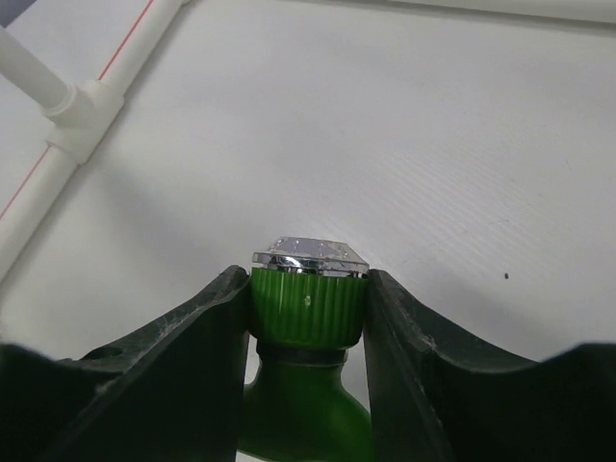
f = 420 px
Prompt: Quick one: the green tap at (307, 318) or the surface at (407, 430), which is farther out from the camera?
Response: the green tap at (307, 318)

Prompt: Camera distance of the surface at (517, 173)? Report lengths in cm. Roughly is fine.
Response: 26 cm

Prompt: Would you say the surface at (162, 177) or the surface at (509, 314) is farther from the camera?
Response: the surface at (162, 177)

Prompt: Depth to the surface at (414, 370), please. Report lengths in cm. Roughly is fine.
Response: 8 cm

